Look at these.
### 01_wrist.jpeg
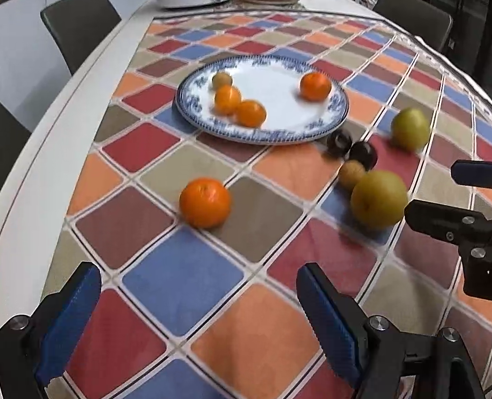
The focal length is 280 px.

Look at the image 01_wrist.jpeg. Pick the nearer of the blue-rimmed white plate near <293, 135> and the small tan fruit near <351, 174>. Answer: The small tan fruit.
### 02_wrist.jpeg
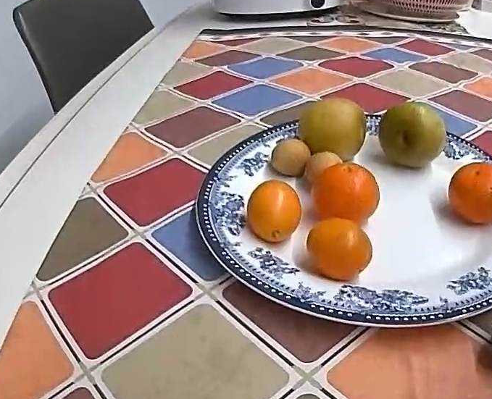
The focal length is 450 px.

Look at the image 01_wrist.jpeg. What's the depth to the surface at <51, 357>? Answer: 56mm.
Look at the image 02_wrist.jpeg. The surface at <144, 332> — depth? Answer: 218mm.
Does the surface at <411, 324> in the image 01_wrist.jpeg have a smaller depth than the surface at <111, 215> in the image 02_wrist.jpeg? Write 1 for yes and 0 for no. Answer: 1
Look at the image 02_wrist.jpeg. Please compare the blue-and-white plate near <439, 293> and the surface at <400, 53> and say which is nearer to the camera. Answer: The blue-and-white plate near <439, 293>.
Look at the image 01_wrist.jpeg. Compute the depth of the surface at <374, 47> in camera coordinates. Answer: 510mm.
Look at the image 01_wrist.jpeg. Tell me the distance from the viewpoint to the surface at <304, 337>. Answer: 173mm.
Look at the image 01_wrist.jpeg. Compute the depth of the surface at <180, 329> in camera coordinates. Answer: 174mm.
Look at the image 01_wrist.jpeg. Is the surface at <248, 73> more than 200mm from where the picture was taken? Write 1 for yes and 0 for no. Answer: 1
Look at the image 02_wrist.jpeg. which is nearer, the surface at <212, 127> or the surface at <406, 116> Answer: The surface at <406, 116>.
